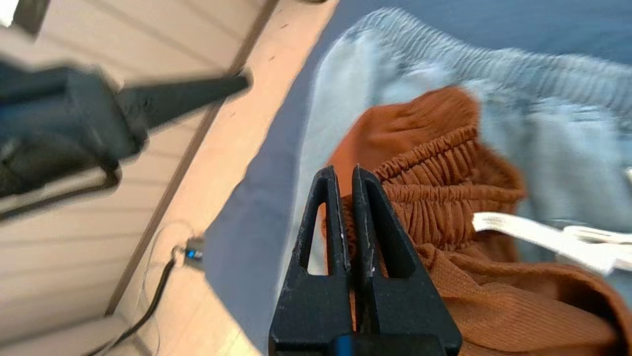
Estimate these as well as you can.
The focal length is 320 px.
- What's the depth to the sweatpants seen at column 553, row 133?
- Roughly 22.8 centimeters from the viewpoint.
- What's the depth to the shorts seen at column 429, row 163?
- Roughly 18.7 centimeters from the viewpoint.
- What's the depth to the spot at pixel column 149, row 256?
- Roughly 148.6 centimeters from the viewpoint.
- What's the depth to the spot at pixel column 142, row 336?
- Roughly 145.2 centimeters from the viewpoint.
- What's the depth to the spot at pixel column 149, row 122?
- Roughly 18.8 centimeters from the viewpoint.
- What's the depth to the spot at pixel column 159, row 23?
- Roughly 101.3 centimeters from the viewpoint.
